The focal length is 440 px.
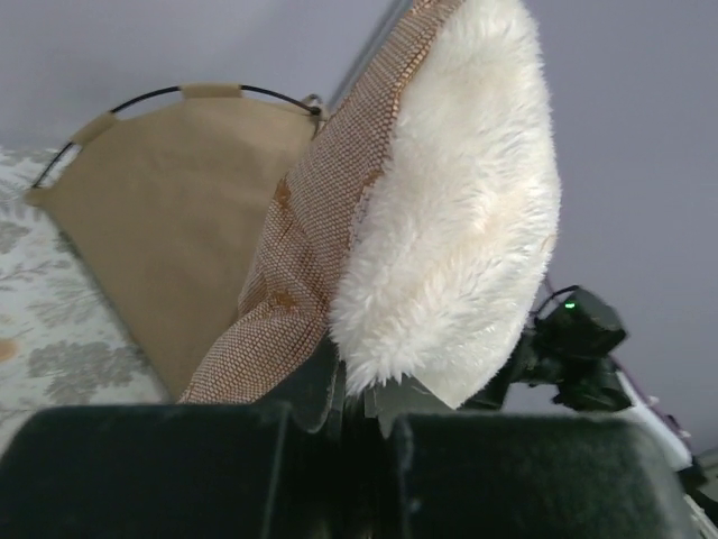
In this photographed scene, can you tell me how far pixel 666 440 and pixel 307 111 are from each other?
0.611 meters

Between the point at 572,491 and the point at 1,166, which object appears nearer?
the point at 572,491

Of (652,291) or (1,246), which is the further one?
(652,291)

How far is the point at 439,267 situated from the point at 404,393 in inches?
1.29

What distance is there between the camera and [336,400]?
0.267 ft

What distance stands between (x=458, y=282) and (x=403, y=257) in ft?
0.053

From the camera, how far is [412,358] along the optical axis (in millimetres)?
100

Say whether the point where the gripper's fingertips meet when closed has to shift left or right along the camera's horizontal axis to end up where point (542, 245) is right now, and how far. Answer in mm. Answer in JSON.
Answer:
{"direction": "right", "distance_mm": 53}

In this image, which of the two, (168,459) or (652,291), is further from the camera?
(652,291)

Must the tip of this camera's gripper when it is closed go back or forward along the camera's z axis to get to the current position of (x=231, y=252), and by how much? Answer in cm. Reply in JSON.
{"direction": "forward", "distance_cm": 36.3}

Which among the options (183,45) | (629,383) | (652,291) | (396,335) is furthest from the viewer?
(652,291)

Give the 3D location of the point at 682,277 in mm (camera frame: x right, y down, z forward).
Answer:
(602, 8, 808)

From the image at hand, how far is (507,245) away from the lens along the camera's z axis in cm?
11.4

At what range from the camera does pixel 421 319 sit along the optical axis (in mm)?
101

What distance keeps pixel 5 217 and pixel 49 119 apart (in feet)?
0.631

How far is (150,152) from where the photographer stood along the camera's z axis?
0.553m

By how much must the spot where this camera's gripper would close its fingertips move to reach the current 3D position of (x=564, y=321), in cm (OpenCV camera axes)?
(21.1, 3.0, 29.5)

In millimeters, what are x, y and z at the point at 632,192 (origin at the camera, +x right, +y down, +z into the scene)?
(496, -148, 792)

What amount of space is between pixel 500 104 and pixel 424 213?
0.034 meters

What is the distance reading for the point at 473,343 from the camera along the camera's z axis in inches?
4.76

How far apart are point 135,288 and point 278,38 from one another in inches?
21.42

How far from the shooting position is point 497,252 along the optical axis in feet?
0.369

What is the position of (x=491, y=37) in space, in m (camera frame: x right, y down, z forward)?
(0.032, -0.057, 0.104)

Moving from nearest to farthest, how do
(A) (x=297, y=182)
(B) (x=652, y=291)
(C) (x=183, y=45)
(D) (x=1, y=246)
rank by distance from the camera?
(A) (x=297, y=182), (D) (x=1, y=246), (C) (x=183, y=45), (B) (x=652, y=291)

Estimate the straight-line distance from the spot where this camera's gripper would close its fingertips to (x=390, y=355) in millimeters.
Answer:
54

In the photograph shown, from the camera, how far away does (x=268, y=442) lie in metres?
0.033

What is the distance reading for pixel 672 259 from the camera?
2.638 ft
